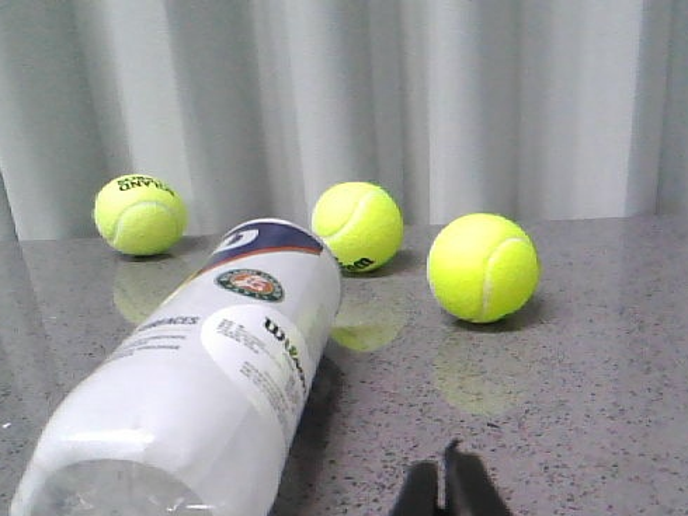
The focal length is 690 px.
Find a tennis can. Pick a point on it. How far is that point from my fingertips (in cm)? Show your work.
Where the fingertips would meet: pixel (451, 509), depth ≈ 11.7 cm
Tennis can: pixel (201, 407), depth ≈ 20.9 cm
Forward = object depth − fingertip depth = 20.9 − 11.7 = 9.2 cm
Right of the fingertips ≈ -7.3 cm
Down from the fingertips ≈ -0.6 cm
Distance = √(forward² + right² + down²) = √(9.2² + (-7.3)² + (-0.6)²) = 11.8 cm
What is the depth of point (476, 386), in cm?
35.0
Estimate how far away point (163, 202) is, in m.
0.557
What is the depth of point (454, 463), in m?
0.112
